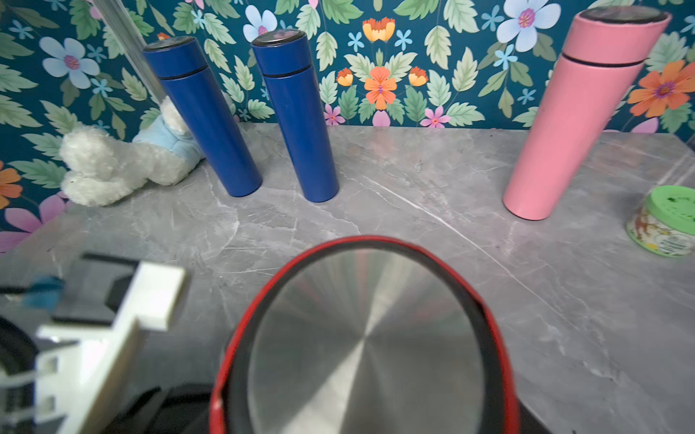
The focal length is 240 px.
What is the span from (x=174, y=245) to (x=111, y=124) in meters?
0.513

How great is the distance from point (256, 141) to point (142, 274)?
47.4 centimetres

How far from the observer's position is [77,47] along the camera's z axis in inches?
20.84

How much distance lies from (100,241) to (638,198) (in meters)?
0.788

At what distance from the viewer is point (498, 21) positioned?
1.312 ft

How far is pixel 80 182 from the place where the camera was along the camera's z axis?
40.5 centimetres

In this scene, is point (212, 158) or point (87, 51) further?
point (87, 51)

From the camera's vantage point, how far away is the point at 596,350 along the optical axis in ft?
0.748

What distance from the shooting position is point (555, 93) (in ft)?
0.810

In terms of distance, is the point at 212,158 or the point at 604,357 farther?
the point at 212,158

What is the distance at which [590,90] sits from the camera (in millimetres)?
222

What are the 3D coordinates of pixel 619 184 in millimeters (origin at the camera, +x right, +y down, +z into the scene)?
(384, -36, 357)

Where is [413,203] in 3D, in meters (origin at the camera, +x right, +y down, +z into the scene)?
(0.084, -0.010, 0.368)

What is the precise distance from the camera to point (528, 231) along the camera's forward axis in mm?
319

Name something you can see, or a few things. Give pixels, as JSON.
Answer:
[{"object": "jar", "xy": [664, 225]}]

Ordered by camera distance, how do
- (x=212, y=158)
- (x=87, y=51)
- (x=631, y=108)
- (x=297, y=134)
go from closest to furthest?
1. (x=297, y=134)
2. (x=212, y=158)
3. (x=631, y=108)
4. (x=87, y=51)

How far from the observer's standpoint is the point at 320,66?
49.6cm

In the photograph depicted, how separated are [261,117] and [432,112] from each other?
0.402m
